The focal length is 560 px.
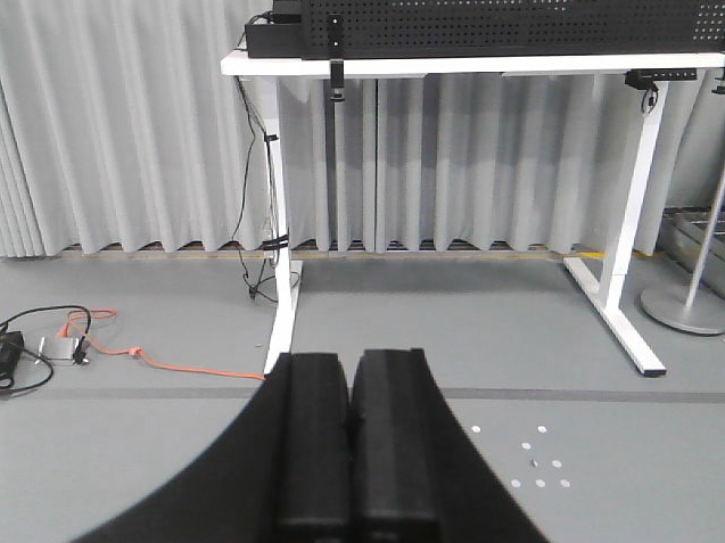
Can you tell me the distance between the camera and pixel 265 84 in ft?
4.826

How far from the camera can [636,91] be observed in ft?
5.075

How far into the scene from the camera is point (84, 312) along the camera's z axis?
1.826m

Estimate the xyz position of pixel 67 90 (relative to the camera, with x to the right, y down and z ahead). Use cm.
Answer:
(-103.4, -63.6, 194.6)

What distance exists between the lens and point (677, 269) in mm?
2097

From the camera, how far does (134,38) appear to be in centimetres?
182.4

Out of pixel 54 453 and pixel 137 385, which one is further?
pixel 137 385

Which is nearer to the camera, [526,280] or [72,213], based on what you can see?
[526,280]

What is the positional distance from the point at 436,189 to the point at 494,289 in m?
0.430

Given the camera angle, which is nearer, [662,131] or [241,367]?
[241,367]

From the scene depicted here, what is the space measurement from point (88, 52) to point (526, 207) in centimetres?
163.2

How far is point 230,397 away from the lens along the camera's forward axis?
1.478m

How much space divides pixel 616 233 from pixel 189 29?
4.941 feet

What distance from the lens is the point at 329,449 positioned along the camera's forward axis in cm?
9.4

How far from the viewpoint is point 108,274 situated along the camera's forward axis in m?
2.072

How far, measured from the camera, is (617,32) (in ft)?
4.080

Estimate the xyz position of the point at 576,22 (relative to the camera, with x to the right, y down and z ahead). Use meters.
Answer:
(0.468, -0.546, 1.230)

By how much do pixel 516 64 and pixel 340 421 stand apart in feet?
4.232

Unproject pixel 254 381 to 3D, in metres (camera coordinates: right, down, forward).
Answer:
(-0.291, 0.297, 1.526)

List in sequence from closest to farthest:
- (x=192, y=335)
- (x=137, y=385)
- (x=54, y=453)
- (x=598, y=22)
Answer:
(x=598, y=22) → (x=54, y=453) → (x=137, y=385) → (x=192, y=335)

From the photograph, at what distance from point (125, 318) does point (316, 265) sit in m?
0.699

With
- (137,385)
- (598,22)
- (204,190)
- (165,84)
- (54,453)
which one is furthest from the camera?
(204,190)

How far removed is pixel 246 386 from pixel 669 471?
3.335 feet
